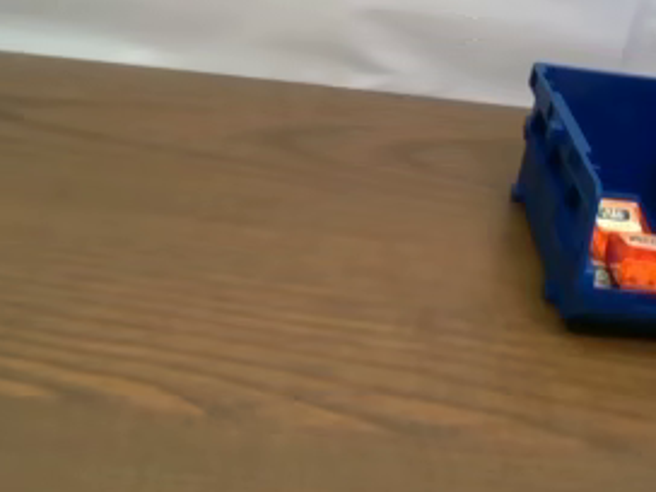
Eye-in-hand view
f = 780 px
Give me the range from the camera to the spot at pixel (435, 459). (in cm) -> 31.6 centimeters
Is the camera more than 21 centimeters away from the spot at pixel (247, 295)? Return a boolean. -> true
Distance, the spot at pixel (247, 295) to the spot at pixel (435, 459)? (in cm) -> 12.6 centimeters
